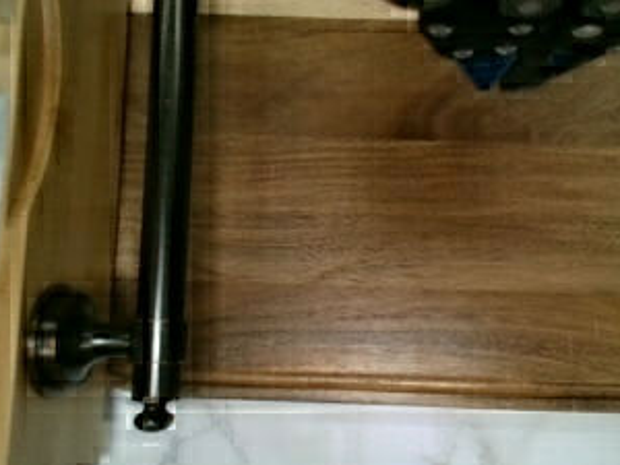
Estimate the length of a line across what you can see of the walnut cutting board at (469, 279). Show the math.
Actual size ≈ 17.9 cm
Endpoints: (466, 406), (475, 94)
Size in pixels = √((475 − 466)² + (406 − 94)²) = 312 px
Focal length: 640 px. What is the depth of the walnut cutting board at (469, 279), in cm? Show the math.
Depth = focal length × actual size ÷ size in pixels = 640 × 17.9 ÷ 312 = 36.7 cm
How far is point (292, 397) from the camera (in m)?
0.357
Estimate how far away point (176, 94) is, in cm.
30.4
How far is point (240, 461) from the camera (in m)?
0.362
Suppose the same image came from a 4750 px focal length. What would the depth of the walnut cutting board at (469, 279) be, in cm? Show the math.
Depth = focal length × actual size ÷ size in pixels = 4750 × 17.9 ÷ 312 = 272.5 cm
